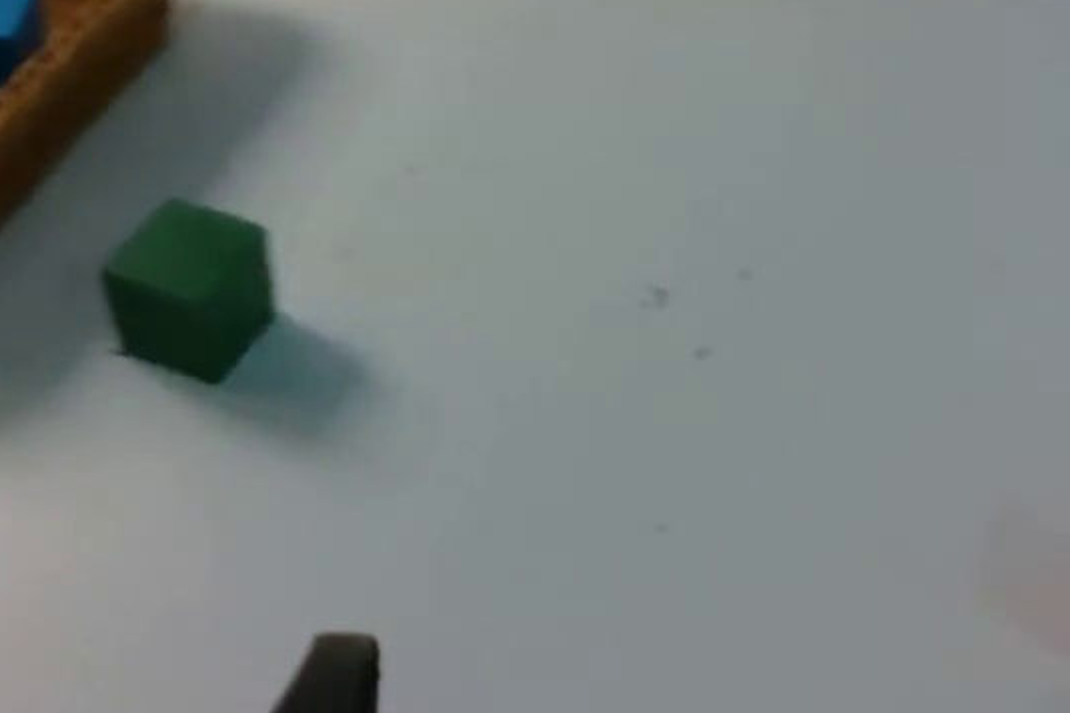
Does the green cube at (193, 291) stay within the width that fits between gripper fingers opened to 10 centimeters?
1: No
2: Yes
2
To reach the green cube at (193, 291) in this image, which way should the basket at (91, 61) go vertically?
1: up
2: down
2
